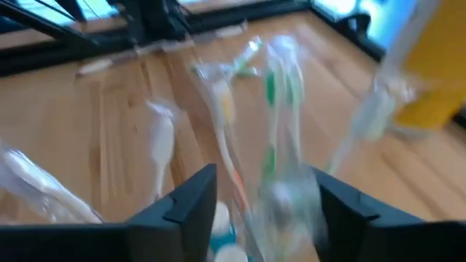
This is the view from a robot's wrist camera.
Calculate the gripper-frame translation, excluding approach, that aligns the gripper with the white cap @ x=220, y=225. I need it in cm. -> 2.3 to the left; 6.7 down
fingertips to the white cap @ x=220, y=225, forward component along the gripper's pointing direction only in cm? -> 3.8
